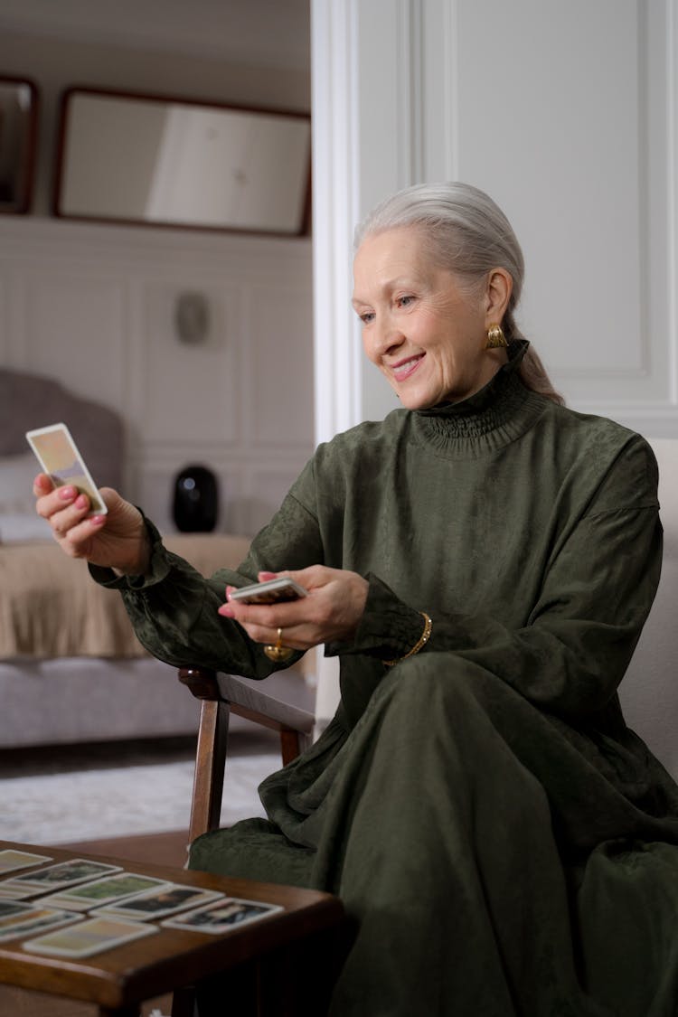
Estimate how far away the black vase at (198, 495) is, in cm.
665.6
